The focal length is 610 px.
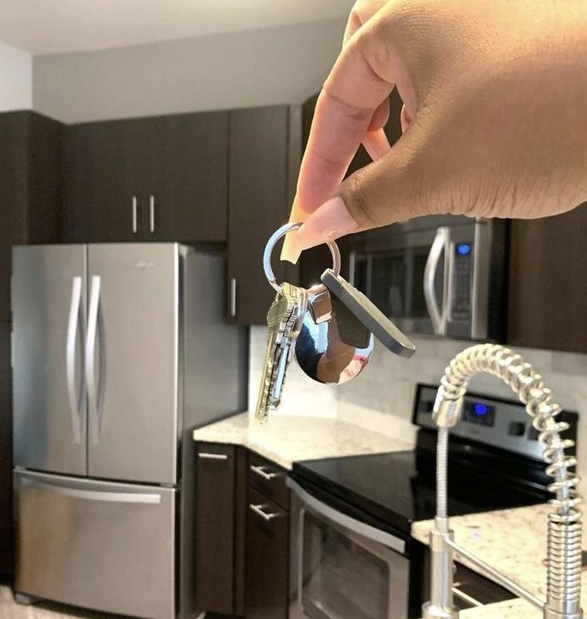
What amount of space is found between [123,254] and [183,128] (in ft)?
2.25

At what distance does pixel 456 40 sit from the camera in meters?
0.42

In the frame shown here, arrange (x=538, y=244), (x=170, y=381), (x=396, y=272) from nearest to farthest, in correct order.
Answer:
(x=538, y=244)
(x=396, y=272)
(x=170, y=381)

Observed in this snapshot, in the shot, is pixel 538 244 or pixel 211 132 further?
pixel 211 132

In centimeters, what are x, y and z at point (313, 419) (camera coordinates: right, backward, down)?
(10, -291, 52)

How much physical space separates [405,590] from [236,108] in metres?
2.12

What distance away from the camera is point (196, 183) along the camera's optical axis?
276cm

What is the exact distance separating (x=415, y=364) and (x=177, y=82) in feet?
6.37

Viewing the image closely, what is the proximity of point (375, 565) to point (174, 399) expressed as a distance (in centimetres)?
109

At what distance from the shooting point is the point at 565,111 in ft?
1.31

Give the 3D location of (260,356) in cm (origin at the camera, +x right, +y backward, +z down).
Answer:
(-16, -303, 23)

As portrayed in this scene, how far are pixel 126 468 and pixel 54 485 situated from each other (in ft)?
1.23

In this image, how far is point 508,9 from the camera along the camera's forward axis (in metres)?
0.41

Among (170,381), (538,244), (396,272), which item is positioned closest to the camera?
(538,244)

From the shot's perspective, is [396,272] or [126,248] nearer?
[396,272]

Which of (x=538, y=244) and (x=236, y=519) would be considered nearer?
(x=538, y=244)

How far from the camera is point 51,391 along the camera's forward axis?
2616mm

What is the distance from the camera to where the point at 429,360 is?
2.36m

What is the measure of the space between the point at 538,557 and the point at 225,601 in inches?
64.4

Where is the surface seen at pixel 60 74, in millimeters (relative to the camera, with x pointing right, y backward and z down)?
(-1289, -3403, -1299)

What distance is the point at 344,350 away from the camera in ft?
1.83

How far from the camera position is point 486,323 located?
5.47ft

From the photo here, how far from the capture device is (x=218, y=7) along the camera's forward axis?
2.79 metres
